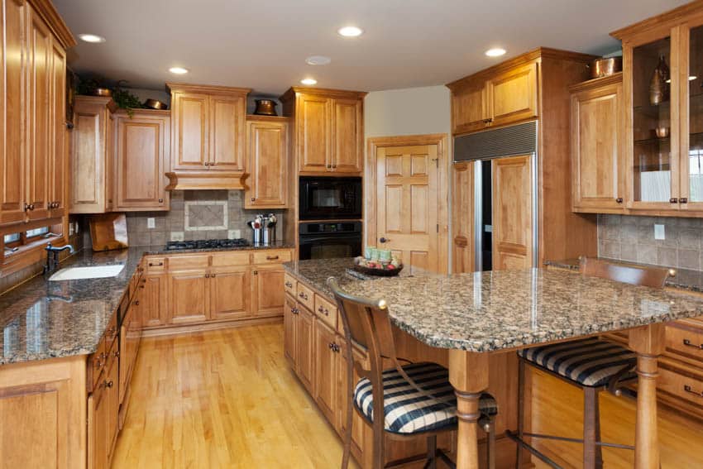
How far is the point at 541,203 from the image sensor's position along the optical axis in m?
3.71

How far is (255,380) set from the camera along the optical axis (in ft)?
11.4

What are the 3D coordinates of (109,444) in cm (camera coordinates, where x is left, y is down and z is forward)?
(111, 97, 216)

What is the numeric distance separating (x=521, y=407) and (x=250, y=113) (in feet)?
14.3

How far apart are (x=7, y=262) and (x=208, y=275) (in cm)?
229

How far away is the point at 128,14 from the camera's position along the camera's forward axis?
301 centimetres

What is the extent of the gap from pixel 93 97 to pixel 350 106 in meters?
2.47

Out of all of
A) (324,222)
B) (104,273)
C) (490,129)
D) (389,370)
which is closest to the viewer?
(389,370)

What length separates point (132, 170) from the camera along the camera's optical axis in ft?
15.4

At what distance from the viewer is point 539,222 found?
3725 millimetres

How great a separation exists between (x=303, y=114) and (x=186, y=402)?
10.1 feet

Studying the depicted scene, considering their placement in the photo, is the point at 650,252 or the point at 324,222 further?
the point at 324,222

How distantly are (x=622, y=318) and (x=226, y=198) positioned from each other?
456 centimetres

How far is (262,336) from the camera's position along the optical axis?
4.61 m

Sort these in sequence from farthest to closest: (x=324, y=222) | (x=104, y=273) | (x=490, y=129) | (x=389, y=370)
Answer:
(x=324, y=222) → (x=490, y=129) → (x=104, y=273) → (x=389, y=370)

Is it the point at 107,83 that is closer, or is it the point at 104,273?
the point at 104,273

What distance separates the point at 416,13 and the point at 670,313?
7.60 feet

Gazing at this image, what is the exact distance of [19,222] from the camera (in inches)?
78.0

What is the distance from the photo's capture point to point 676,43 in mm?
2953

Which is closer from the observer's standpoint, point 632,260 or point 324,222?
point 632,260

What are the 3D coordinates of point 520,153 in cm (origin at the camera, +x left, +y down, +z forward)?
(-140, -67, 388)

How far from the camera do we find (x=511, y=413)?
7.02ft

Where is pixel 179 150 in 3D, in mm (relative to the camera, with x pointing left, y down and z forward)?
(1746, -850, 4781)
